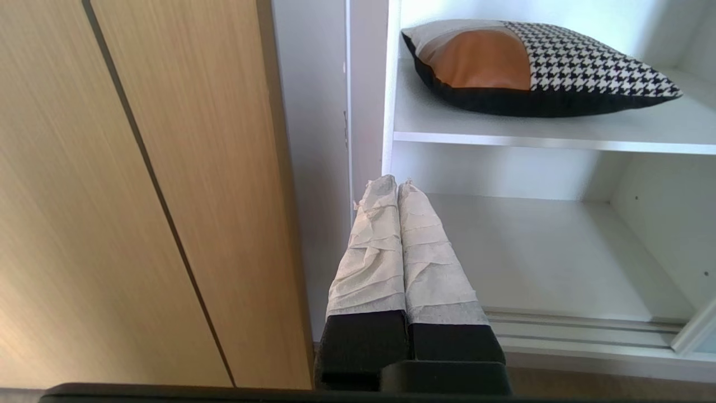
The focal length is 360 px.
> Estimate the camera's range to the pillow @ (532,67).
25.0 inches
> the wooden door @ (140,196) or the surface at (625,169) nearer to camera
the wooden door @ (140,196)
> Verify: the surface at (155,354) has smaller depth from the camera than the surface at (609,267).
yes
